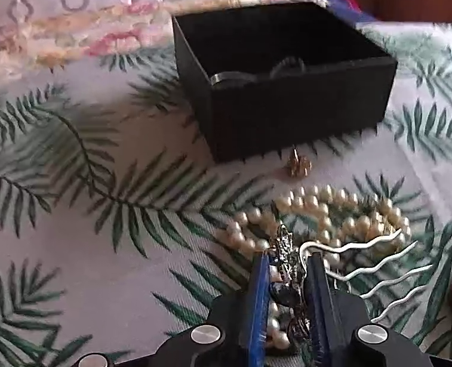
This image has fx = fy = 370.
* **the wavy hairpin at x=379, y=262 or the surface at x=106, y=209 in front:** the wavy hairpin at x=379, y=262
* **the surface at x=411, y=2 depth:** 1471 millimetres
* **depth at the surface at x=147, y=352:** 149 millimetres
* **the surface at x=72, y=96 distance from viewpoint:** 300 millimetres
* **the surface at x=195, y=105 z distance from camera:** 255 millimetres
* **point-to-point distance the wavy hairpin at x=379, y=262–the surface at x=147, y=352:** 121 millimetres
